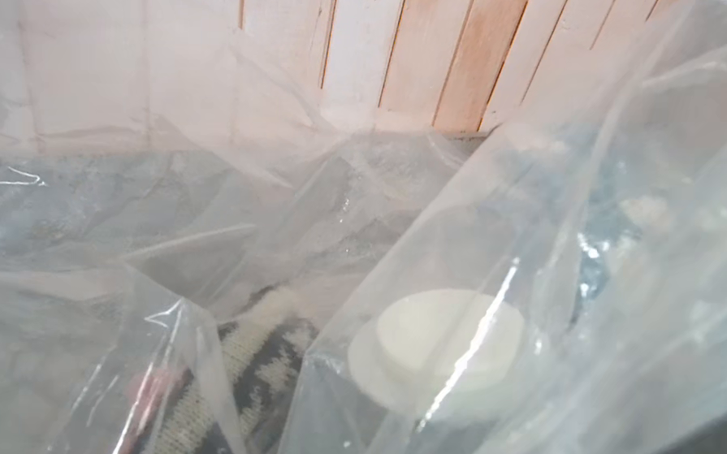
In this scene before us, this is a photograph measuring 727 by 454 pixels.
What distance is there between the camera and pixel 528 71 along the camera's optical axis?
1.875 feet

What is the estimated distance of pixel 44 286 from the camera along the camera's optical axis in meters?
0.31

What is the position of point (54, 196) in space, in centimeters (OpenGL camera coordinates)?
(-19.9, 1.7, -36.0)

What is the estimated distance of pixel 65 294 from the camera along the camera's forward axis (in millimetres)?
310

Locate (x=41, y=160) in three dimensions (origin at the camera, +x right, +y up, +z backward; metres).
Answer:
(-0.219, 0.041, -0.381)

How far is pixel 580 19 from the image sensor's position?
559 mm

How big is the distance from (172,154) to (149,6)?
3.71 inches

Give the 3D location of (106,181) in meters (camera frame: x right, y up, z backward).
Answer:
(-0.175, 0.027, -0.380)

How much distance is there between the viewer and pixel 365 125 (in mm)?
519

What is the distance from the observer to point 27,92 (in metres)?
0.38

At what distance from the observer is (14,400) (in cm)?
26.2

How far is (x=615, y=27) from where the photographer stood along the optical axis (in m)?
0.59

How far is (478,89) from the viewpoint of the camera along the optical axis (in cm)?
55.7
